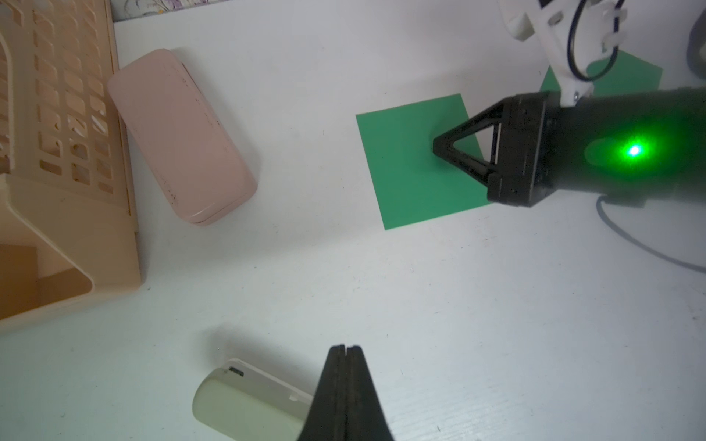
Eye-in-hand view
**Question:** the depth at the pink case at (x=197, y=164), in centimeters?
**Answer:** Roughly 21.7 cm.

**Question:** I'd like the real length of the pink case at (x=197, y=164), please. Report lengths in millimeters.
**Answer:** Estimated 165 mm.

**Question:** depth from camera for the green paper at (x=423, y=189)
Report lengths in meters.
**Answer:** The camera is 0.247 m from the green paper at (x=423, y=189).

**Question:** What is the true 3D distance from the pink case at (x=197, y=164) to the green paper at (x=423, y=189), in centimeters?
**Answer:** ~21.0 cm

